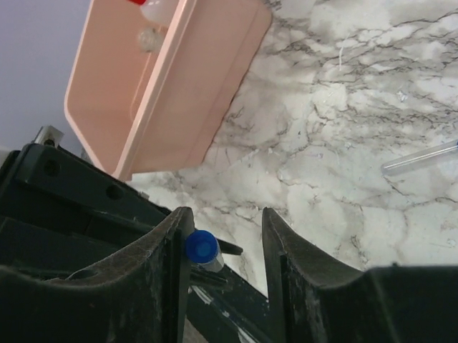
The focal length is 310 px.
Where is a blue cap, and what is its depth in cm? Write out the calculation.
Position in the image: (202, 243)
Opposite edges: (202, 230), (202, 263)
Apparent size = 263 - 230 = 33 px
Actual size ≈ 1.2 cm
Distance from the camera = focal length · actual size / apparent size = 310 · 1.2 / 33 = 11.3 cm
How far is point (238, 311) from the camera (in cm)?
42.3
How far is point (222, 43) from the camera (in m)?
0.36
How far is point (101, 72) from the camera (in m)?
0.47
